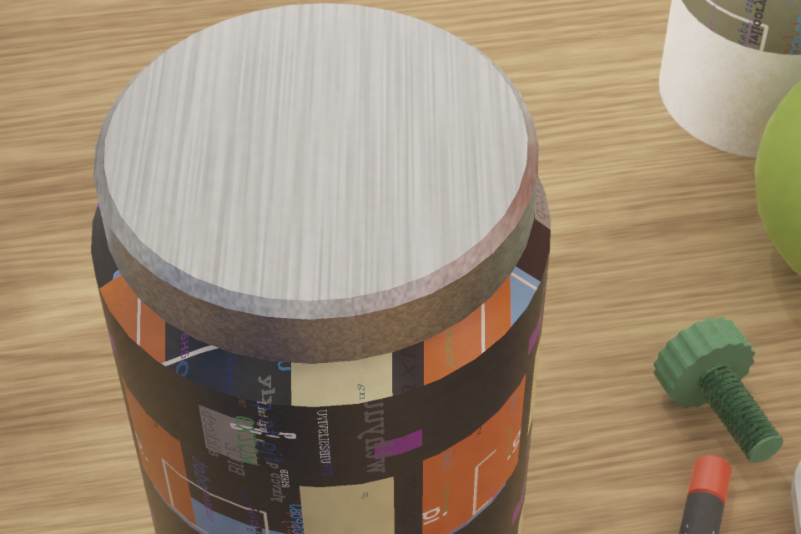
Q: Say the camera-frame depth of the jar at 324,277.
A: The depth of the jar at 324,277 is 24 cm.
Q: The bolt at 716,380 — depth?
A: The estimated depth of the bolt at 716,380 from the camera is 38 cm.
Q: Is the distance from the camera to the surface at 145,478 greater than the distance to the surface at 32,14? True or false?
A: False.
